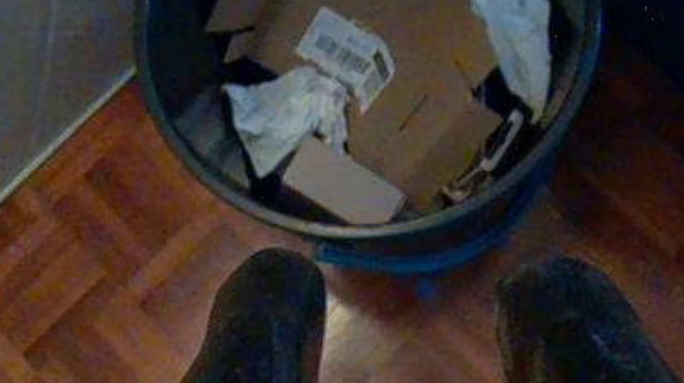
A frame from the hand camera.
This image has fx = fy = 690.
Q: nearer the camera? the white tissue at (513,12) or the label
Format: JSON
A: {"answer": "white tissue"}
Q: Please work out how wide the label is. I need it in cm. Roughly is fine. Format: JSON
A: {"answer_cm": 5}
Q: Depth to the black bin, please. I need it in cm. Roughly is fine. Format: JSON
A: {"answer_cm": 45}
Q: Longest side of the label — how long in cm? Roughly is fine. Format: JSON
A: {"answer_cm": 7}
